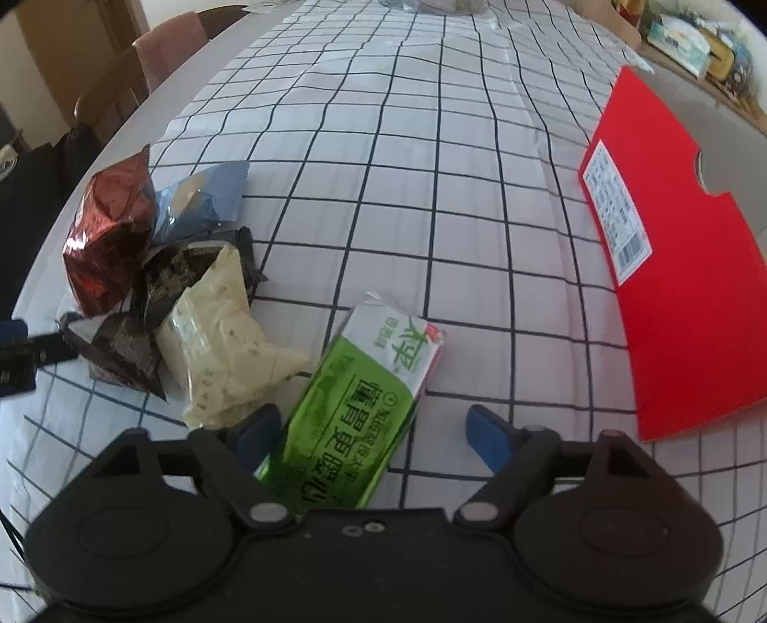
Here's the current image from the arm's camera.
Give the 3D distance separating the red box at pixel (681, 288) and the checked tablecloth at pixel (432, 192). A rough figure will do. Looks like 16 cm.
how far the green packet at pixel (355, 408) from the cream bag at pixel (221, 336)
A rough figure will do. Looks like 6 cm.
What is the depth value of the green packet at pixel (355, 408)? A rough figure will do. Somewhere near 14 cm.
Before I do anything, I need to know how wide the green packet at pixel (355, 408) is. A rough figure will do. Approximately 4 cm.
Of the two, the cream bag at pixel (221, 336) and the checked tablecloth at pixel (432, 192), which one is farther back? The checked tablecloth, by depth.
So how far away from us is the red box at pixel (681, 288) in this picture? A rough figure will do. I'd estimate 13 cm.
